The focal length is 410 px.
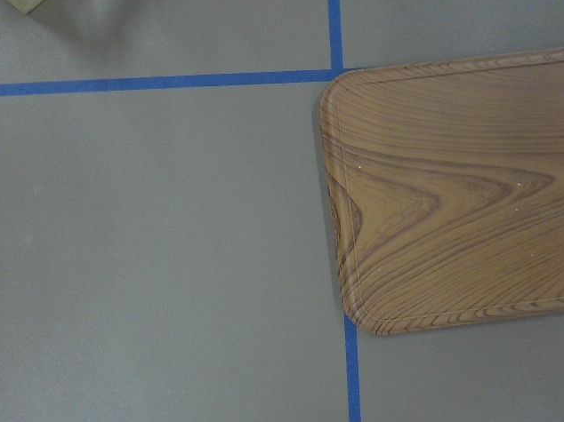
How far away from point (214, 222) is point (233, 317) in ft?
0.26

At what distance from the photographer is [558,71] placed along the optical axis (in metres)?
0.34

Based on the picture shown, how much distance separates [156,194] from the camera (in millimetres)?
344

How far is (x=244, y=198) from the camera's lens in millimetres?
345

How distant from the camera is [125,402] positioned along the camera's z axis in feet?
1.12

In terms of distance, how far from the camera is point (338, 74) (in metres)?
0.35

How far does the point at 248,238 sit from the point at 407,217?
131 mm

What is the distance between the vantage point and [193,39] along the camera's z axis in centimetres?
34.5

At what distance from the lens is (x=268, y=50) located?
34.6 centimetres

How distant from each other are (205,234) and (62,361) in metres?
0.16

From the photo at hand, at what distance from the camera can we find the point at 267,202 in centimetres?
34.5

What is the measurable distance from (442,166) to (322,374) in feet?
0.65

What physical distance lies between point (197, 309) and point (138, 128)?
0.16 m

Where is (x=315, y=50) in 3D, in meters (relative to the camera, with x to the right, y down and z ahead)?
(0.028, -0.135, 0.346)

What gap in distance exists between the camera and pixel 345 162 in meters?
0.34

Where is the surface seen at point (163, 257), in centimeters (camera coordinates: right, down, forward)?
(-9.9, 3.8, 34.3)

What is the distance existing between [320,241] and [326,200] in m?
0.04

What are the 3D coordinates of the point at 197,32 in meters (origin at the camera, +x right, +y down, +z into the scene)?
(-0.070, -0.149, 0.345)
